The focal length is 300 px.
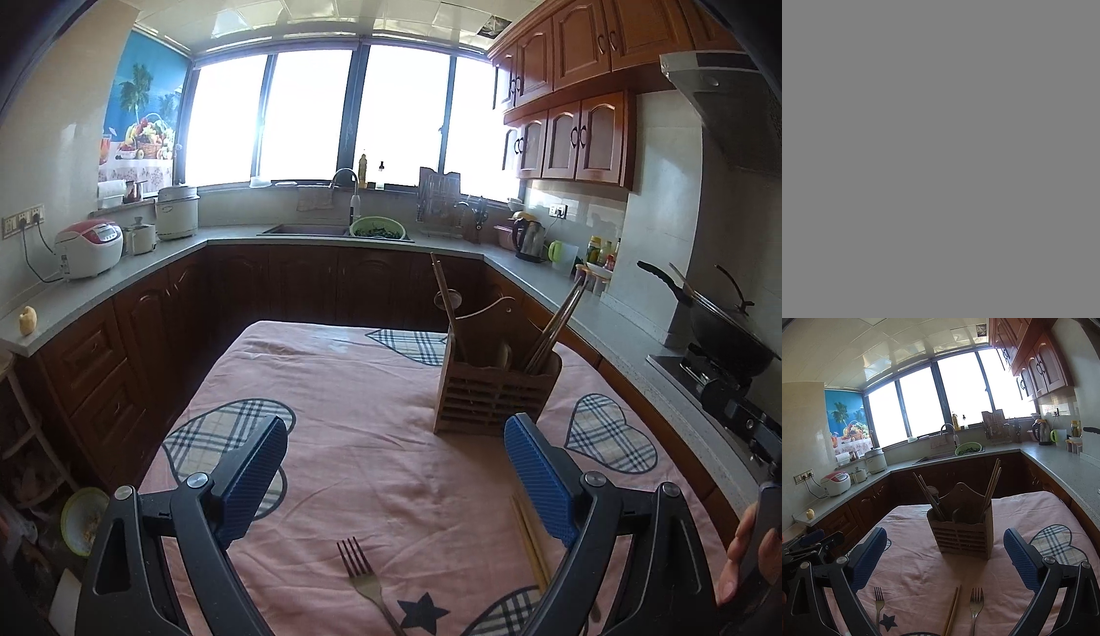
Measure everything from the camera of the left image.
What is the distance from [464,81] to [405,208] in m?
1.012

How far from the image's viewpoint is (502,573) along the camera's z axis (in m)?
0.216

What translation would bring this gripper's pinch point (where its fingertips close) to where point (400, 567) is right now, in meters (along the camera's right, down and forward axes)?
(0.006, 0.179, 0.096)

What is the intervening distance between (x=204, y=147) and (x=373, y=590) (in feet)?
8.213

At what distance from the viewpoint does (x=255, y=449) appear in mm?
86

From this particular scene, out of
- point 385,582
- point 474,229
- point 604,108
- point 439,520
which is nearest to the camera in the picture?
point 385,582

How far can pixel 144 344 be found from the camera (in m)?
0.767

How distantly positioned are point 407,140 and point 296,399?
1775 mm

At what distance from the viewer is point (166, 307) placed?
0.885m

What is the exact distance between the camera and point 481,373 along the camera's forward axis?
0.365 m

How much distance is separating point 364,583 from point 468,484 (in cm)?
17.1

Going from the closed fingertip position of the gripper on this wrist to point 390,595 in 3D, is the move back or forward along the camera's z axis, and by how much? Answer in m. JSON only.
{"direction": "forward", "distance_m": 0.068}

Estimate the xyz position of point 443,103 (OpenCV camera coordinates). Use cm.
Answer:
(31.8, -144.8, 155.2)

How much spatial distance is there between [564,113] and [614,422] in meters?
1.476

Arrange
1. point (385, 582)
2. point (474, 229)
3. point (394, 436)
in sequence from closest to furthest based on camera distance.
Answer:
1. point (385, 582)
2. point (394, 436)
3. point (474, 229)

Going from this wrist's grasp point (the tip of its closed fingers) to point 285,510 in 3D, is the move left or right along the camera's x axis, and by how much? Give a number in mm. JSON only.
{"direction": "left", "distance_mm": 113}

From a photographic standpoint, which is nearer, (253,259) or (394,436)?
(394,436)

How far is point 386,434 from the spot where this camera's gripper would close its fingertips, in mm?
292

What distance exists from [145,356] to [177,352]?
0.188m

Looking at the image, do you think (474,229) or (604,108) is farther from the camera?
(474,229)

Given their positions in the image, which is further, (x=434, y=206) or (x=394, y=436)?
(x=434, y=206)

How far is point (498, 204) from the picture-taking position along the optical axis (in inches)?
65.53

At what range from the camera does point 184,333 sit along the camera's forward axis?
3.275ft

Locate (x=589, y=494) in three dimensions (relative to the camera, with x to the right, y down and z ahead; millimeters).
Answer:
(53, 43, 64)

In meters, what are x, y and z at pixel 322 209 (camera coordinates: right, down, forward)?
(-0.426, -0.746, 1.737)

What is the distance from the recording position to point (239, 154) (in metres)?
1.687

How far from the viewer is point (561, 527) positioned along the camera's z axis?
64 millimetres
